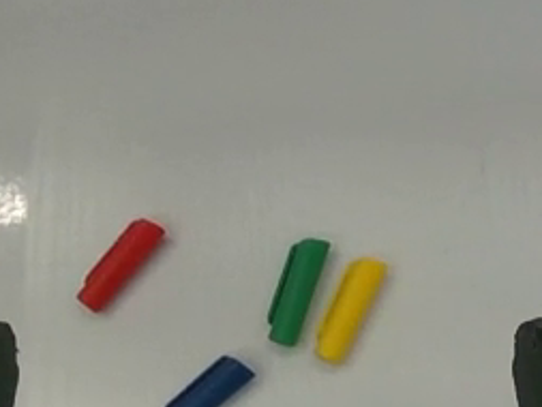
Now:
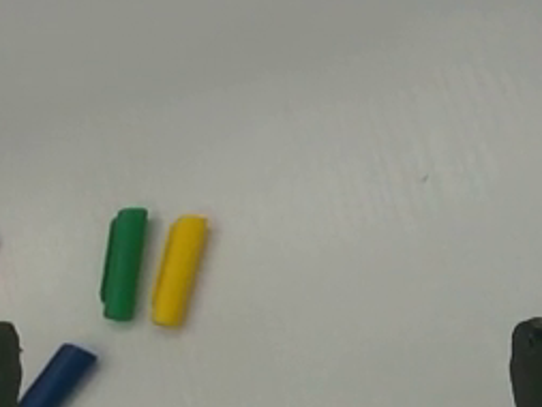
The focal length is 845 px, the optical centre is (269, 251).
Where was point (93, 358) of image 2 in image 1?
[251, 375]
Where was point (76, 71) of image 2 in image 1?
[279, 89]
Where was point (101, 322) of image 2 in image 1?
[265, 342]
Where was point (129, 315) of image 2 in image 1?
[293, 342]
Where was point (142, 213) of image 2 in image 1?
[324, 245]
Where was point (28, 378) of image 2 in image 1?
[184, 380]
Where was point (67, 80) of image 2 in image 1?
[269, 96]
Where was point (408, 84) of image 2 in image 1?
out of view
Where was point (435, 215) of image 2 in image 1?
out of view
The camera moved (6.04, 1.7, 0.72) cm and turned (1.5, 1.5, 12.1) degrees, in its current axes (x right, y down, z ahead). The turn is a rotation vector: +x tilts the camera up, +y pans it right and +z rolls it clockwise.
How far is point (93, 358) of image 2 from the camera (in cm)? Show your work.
In image 1: (251, 375)
Lens distortion: small
Corrected for the turn = (251, 375) rotated by (-1.5, -1.5, -12.1) degrees = (258, 401)
Parallax in x = 258 − 93 = 165 px
Pixels from centre = 258 − 269 = -11 px
Depth = (focal length × move right − pixels from centre × move ahead) / parallax = (845 × 6.04 − (-11) × 0.72) / 165 = (5103.8 − (-7.92)) / 165 = 5111.72 / 165 = 31.0 cm
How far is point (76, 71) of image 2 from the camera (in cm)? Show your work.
In image 1: (279, 89)
Lens distortion: small
Corrected for the turn = (279, 89) rotated by (-1.5, -1.5, -12.1) degrees = (225, 115)
Parallax in x = 225 − 76 = 149 px
Pixels from centre = 225 − 269 = -44 px
Depth = (focal length × move right − pixels from centre × move ahead) / parallax = (845 × 6.04 − (-44) × 0.72) / 149 = (5103.8 − (-31.68)) / 149 = 5135.48 / 149 = 34.5 cm
